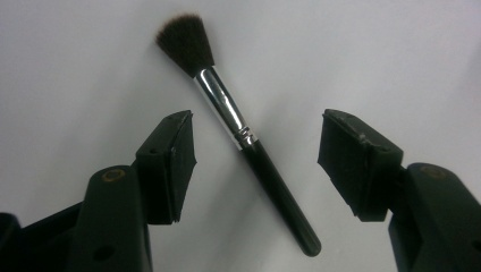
What width must the gripper clear to close on the brush handle located at (261, 164) in cm?

1.1 centimeters

need width of the silver metal ferrule located at (218, 96)
I need it in cm.

1.1 centimeters

Length of the brush handle located at (261, 164) (longest side) in cm?

7.1 centimeters

How long would the silver metal ferrule located at (218, 96) be if I held it up to a ruler in cm?

4.6 centimeters

The brush handle located at (261, 164) — depth in cm?

13.4 centimeters

